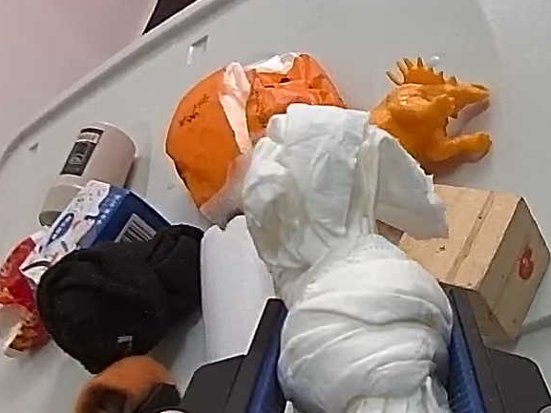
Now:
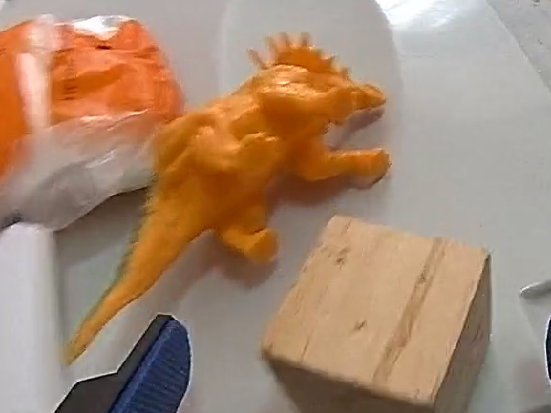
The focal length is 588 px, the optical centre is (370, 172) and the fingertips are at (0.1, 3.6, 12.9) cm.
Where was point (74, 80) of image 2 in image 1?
[265, 113]
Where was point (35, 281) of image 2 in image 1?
[256, 253]
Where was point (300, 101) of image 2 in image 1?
[415, 110]
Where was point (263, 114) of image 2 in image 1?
[394, 122]
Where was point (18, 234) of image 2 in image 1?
[240, 222]
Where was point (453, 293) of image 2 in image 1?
[495, 224]
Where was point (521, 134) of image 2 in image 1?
out of view
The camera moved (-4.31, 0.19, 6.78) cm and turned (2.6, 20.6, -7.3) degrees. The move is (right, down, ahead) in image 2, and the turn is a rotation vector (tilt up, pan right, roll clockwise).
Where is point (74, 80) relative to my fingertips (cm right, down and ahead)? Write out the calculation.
Match in image 1: (265, 113)
Lens distortion: too large to triangulate
Estimated depth ≈ 17.5 cm
Right of the camera ≈ -9.8 cm
Down from the camera ≈ -3.0 cm
Offset = (right, down, depth) - fingertips = (-9.8, -3.0, 17.5) - (0.1, 3.6, 12.9) = (-9.9, -6.6, 4.6) cm
If I closed now, would that point be between the fingertips? no
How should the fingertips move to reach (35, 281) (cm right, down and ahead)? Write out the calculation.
Match in image 1: (256, 253)
Lens distortion: too large to triangulate
Estimated depth ≈ 13.8 cm
Right of the camera ≈ -9.0 cm
Down from the camera ≈ 3.0 cm
Offset = (right, down, depth) - fingertips = (-9.0, 3.0, 13.8) - (0.1, 3.6, 12.9) = (-9.1, -0.6, 0.9) cm
If I closed now, would that point be between the fingertips? no
